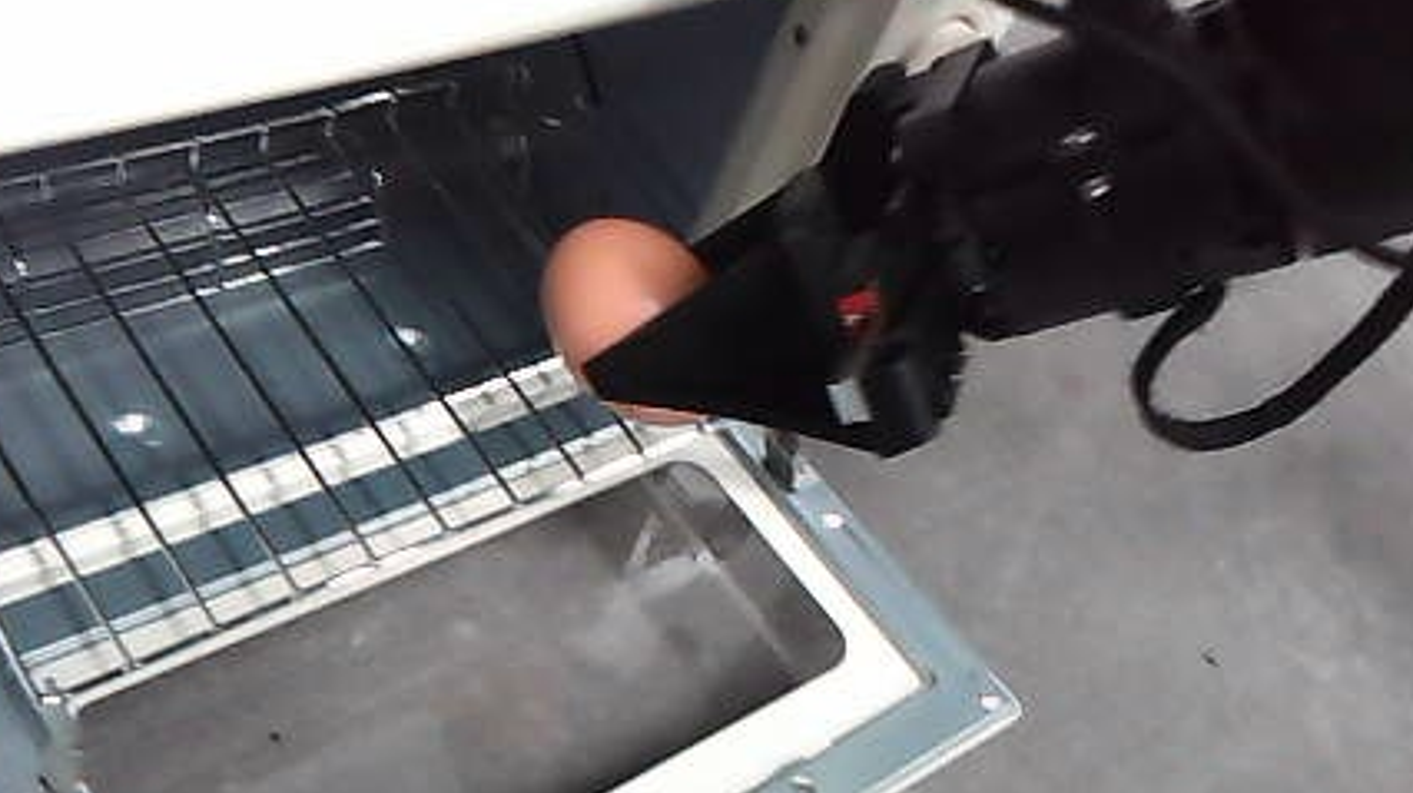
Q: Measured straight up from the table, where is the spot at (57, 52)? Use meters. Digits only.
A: 0.207
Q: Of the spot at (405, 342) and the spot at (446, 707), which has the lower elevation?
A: spot at (446, 707)
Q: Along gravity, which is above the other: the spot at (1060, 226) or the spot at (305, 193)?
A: spot at (1060, 226)
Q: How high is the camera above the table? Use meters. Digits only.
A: 0.396
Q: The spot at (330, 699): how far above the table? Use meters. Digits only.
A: 0.000
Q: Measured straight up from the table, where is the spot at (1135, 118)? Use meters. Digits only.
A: 0.237
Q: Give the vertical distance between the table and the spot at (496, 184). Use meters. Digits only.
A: 0.031
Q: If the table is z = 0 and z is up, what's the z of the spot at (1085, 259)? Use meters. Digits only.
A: 0.208
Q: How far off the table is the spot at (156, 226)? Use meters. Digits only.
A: 0.025
